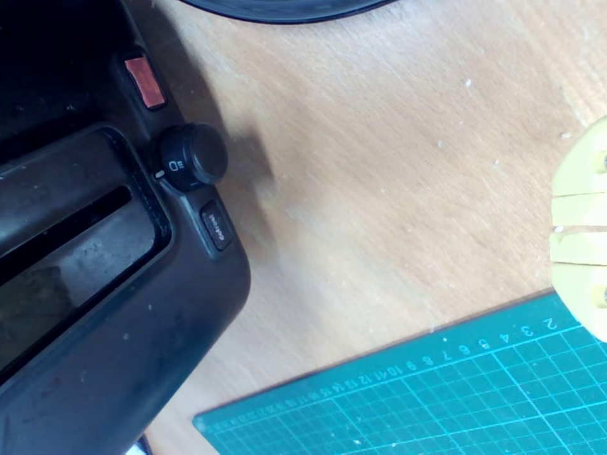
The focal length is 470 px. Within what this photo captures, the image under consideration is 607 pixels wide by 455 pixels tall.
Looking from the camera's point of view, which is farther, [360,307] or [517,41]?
[360,307]

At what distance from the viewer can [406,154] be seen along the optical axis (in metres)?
0.268

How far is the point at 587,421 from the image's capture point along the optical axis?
0.306 metres

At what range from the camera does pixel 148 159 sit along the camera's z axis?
24.5cm

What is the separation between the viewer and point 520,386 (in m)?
0.313

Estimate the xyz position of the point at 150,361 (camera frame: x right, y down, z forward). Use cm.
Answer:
(-7.5, 6.6, 22.9)

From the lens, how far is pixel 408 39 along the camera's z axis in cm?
24.0

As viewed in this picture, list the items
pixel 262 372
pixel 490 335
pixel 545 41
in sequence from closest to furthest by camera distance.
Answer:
pixel 545 41, pixel 490 335, pixel 262 372

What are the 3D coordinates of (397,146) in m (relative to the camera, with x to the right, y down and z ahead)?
(0.053, -0.045, 0.268)

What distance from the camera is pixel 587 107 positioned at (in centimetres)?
22.4

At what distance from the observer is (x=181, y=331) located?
0.815 feet

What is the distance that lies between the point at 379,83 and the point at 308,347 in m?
0.216

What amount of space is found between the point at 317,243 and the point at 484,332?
0.121m

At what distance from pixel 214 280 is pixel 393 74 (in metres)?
0.150

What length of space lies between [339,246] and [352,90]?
0.103 metres

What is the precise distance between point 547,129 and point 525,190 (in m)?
0.033

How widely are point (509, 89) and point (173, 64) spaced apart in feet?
0.645

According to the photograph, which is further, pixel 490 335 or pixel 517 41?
pixel 490 335

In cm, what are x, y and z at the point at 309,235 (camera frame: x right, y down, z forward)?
(0.4, 0.5, 32.3)

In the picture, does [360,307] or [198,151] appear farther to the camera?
[360,307]

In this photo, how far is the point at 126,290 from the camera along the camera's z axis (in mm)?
220

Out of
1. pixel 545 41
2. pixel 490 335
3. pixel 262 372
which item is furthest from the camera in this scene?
pixel 262 372

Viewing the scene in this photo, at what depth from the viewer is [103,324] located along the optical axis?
207mm
